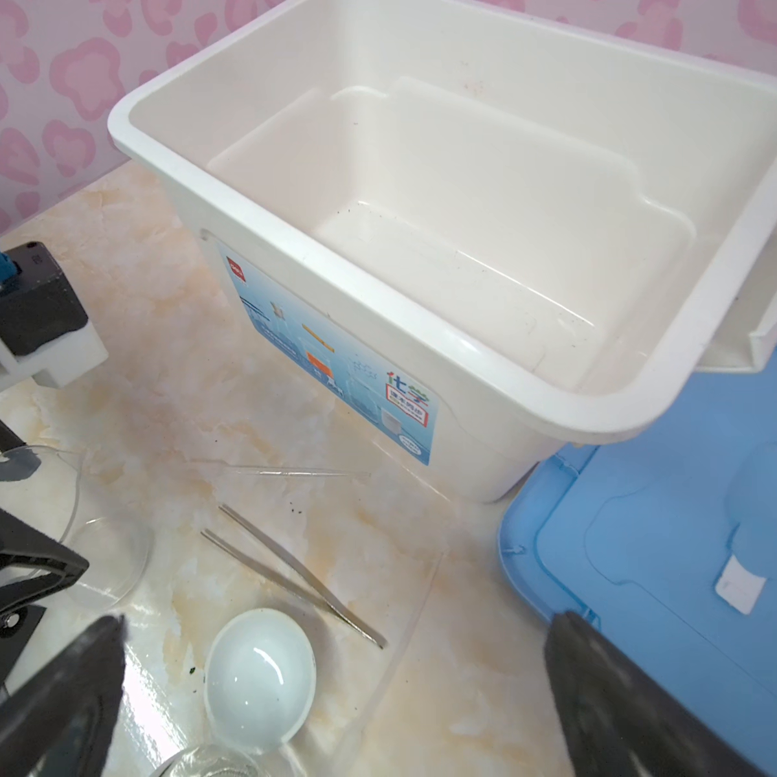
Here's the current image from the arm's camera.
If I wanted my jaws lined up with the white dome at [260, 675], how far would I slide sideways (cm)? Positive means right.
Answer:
-4.1
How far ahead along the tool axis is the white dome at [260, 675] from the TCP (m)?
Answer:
0.096
